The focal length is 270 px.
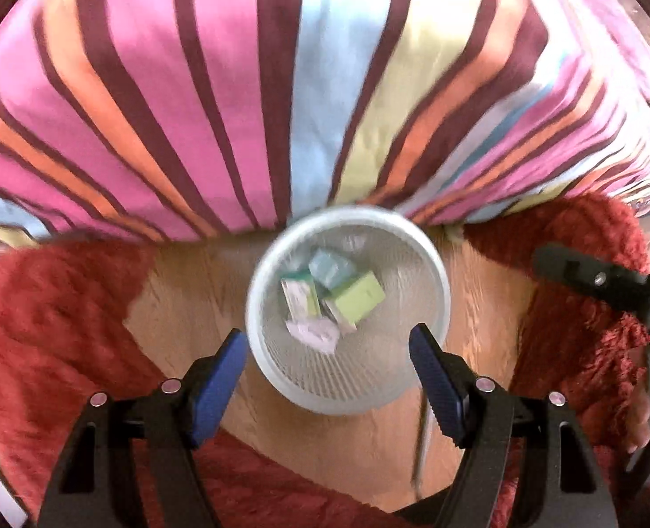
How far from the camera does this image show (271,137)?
138mm

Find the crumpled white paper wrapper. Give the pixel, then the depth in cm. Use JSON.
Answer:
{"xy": [313, 332], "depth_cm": 42.6}

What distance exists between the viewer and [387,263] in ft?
1.383

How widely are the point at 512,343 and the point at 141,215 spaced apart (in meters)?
0.872

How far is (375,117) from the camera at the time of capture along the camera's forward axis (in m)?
0.132

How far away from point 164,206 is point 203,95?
0.411 feet

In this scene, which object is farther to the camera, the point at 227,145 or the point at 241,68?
the point at 227,145

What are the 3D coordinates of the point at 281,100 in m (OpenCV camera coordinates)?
(-0.020, -0.076, 0.109)

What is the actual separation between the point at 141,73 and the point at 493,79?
16.0cm

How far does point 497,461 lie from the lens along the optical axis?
1.64 inches

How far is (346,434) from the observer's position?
538 millimetres

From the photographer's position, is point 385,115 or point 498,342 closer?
point 385,115

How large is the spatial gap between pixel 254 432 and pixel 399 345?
370 millimetres

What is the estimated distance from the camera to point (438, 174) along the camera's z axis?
20.7 cm

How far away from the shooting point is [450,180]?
0.219 m

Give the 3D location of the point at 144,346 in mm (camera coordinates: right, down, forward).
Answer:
(-363, 165, 442)

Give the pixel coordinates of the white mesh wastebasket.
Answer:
(437, 260)

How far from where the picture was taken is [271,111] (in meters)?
0.116

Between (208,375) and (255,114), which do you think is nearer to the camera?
(208,375)
